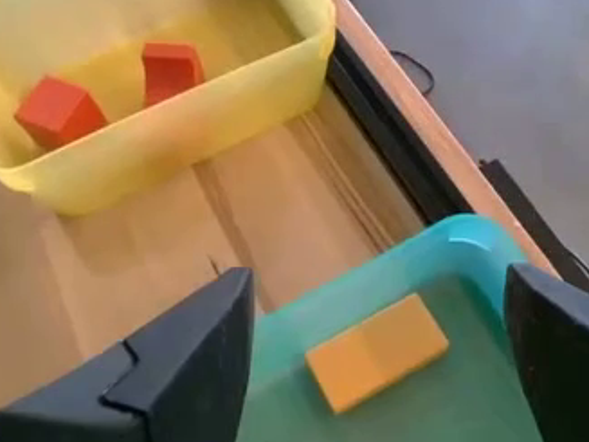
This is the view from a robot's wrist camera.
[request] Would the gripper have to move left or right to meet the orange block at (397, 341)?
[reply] right
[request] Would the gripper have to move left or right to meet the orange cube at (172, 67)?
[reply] left
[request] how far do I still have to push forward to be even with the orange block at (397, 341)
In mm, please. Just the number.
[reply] 133
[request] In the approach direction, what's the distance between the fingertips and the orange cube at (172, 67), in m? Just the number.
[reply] 0.243
